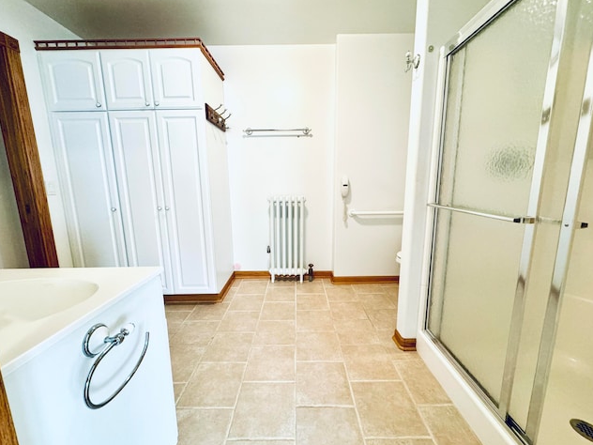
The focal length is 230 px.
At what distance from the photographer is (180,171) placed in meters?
1.96

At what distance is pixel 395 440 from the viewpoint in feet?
3.33

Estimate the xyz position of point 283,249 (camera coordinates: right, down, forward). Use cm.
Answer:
(-14, 30, 256)

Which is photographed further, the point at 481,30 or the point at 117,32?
the point at 117,32

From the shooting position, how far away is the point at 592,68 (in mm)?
721

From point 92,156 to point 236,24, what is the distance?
1671 mm

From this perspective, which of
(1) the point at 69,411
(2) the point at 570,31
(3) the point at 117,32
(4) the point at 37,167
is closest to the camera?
(1) the point at 69,411

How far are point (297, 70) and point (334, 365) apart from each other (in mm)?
2644

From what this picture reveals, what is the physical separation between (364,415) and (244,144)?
7.98 feet

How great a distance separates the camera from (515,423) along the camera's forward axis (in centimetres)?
91

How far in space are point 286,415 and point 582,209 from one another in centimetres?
174

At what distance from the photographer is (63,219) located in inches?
77.5

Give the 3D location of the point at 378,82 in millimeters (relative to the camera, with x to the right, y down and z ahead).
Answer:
(813, -1390, 2279)

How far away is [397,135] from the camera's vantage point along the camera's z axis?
2.37m

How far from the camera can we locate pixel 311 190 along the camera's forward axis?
2582mm

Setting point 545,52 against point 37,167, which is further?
point 37,167

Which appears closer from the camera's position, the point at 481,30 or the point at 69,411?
the point at 69,411

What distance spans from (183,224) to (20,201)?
1126 mm

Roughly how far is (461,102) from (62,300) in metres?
1.94

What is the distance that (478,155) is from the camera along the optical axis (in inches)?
46.0

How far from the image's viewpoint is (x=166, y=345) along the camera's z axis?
2.88 feet

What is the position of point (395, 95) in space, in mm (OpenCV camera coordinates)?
(991, -1274, 2305)

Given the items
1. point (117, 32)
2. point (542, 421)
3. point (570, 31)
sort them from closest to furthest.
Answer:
point (570, 31)
point (542, 421)
point (117, 32)
